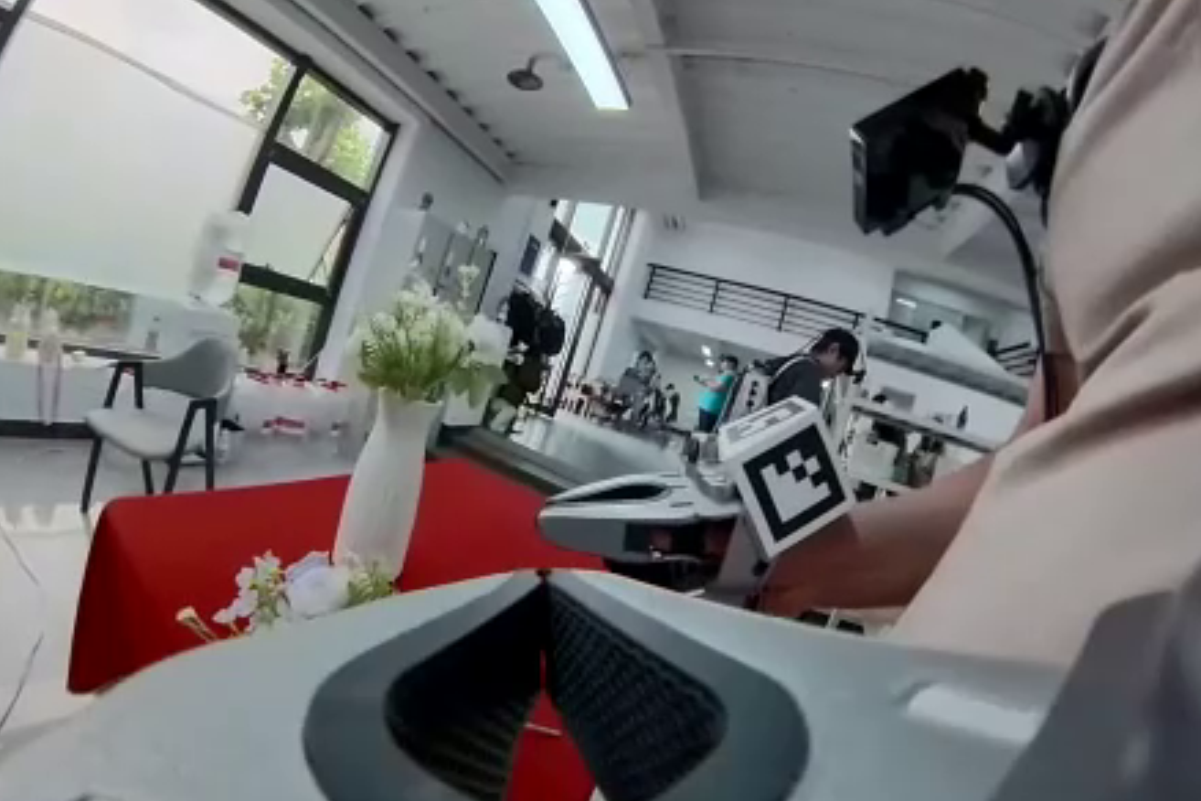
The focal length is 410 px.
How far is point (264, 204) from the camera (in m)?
2.434
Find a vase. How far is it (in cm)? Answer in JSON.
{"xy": [382, 495], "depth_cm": 45.7}
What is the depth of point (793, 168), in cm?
252.7
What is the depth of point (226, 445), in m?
1.966
